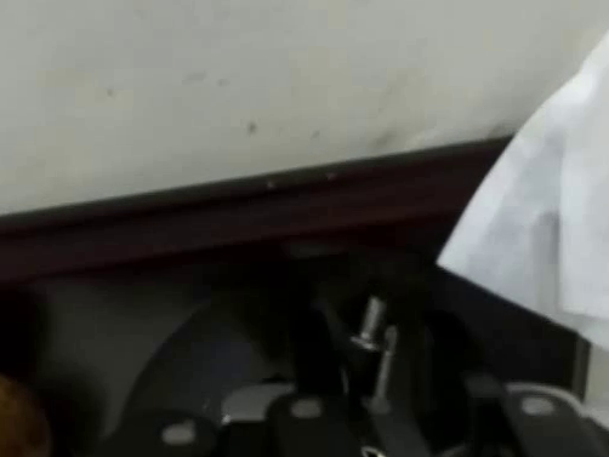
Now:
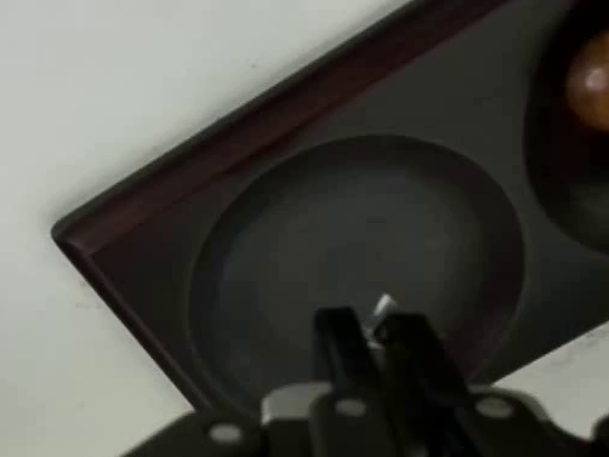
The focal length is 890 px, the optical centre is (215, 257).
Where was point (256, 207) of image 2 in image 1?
out of view
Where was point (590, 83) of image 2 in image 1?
out of view
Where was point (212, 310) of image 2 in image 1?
out of view
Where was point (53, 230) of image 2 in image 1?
out of view
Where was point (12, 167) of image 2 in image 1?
out of view
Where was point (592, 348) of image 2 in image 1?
out of view
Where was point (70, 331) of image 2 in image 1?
out of view
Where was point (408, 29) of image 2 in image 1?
out of view
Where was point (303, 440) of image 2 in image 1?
on the gripper
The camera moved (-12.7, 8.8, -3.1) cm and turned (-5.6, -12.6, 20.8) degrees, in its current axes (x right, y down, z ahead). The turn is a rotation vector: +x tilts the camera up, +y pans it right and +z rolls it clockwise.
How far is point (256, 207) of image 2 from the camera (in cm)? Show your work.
Same point in image 1: out of view, so can't triangulate
Depth by eye ≈ 21.5 cm
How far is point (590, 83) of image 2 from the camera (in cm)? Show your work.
Same point in image 1: out of view, so can't triangulate
Depth by eye ≈ 20.0 cm
